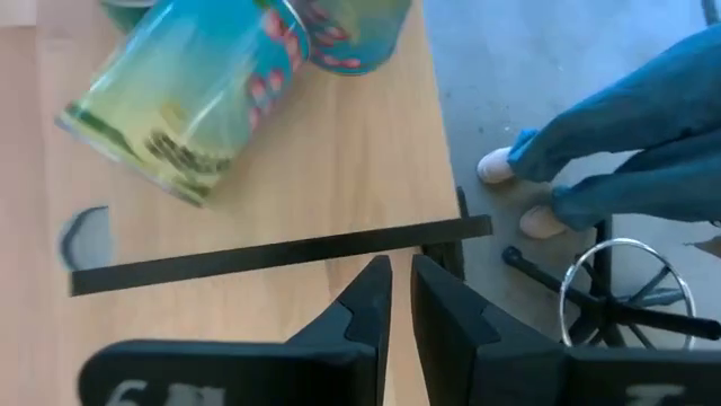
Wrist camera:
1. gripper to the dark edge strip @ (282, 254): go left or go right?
Left.
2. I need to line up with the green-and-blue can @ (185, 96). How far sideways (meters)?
Left by 0.083 m.
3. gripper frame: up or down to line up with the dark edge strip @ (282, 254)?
Down.
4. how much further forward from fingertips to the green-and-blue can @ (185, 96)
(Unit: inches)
2.2 in.
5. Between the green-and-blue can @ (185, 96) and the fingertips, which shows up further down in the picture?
The fingertips.
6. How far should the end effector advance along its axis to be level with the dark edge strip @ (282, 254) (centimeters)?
5.8 cm.
